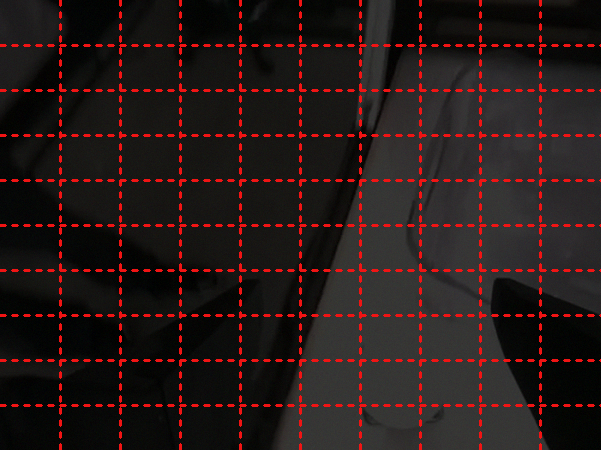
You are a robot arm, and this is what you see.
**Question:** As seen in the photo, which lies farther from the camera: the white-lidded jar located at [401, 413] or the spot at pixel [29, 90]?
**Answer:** The spot at pixel [29, 90]

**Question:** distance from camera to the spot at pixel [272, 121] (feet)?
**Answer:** 4.7 ft

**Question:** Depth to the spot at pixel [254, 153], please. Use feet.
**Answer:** 4.6 ft

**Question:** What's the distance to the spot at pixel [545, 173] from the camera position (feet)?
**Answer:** 1.1 ft

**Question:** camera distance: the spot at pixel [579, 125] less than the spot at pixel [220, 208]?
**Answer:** Yes

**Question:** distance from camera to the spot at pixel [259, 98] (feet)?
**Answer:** 5.0 ft

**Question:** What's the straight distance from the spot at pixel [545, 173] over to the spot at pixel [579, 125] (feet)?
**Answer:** 0.2 ft

